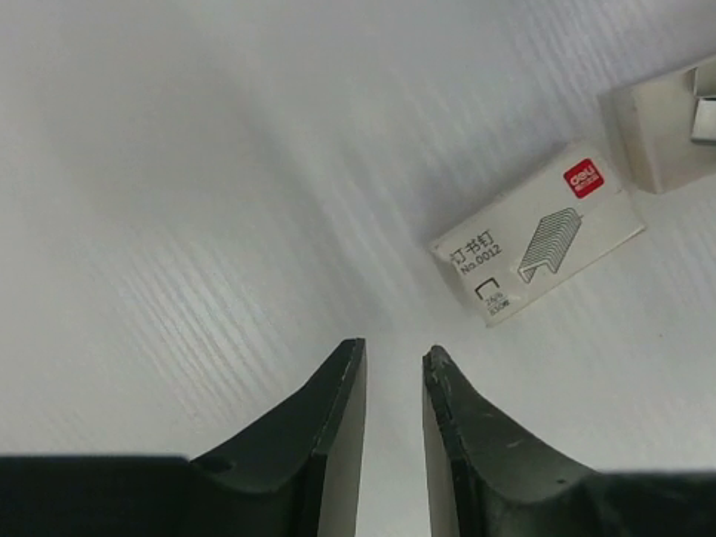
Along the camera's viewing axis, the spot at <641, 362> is 7.3 inches out.
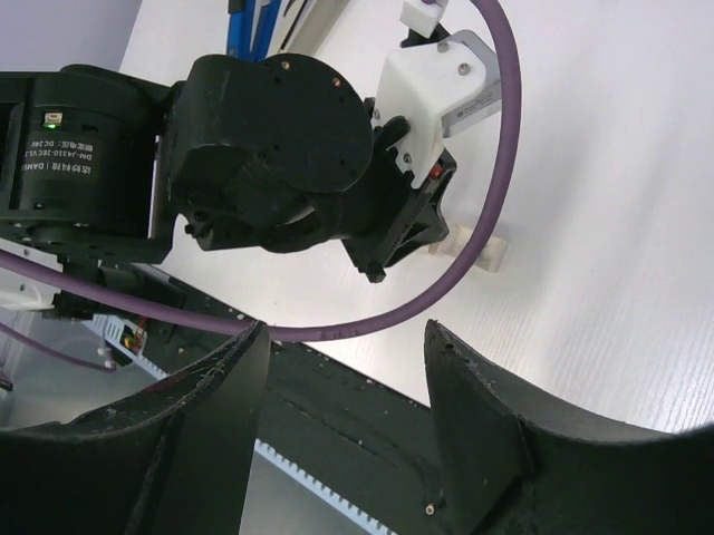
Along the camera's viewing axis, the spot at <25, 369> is 29.3 inches out.
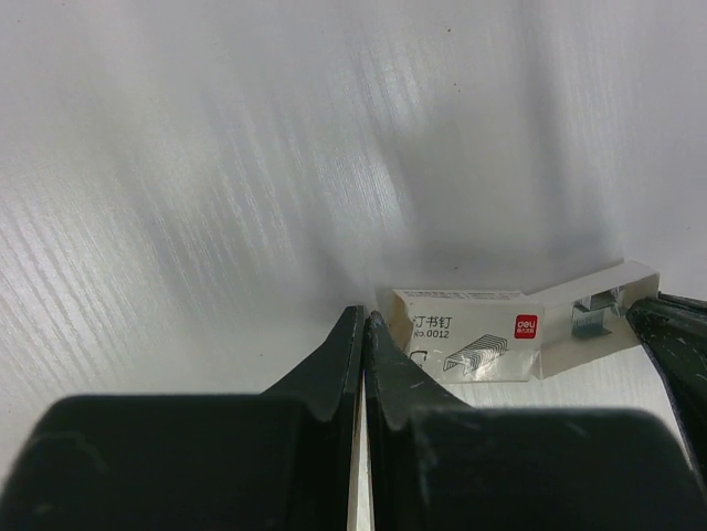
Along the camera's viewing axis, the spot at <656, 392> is 7.8 inches out.
